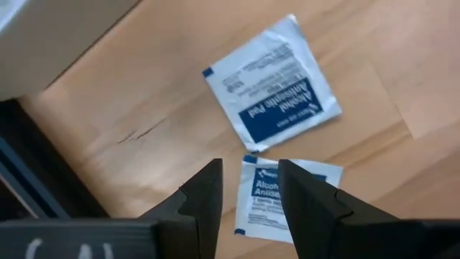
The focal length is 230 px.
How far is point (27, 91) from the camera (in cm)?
11.2
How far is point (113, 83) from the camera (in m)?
0.122
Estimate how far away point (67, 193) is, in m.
0.138
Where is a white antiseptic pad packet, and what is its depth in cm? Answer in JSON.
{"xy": [267, 82], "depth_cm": 10.9}
